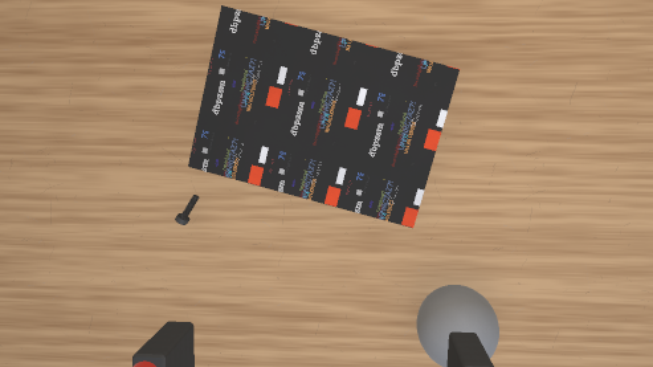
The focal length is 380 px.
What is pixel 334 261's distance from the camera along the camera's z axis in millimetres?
351

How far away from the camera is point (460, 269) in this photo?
0.34 meters

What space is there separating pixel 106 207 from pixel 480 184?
1.127 ft

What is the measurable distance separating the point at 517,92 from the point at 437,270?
0.17 m

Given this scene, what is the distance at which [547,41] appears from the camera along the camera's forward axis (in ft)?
0.97

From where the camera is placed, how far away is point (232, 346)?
0.38 meters

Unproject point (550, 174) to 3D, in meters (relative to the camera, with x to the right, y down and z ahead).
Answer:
(0.196, -0.008, 0.311)

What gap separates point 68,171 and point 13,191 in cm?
5.8

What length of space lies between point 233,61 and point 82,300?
0.27m

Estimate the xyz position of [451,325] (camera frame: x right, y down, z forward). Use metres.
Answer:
(0.095, 0.108, 0.282)

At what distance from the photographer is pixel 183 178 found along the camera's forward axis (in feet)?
1.18

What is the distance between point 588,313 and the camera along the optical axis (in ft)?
1.07

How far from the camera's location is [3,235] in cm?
39.3

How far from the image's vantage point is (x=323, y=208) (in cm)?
34.5
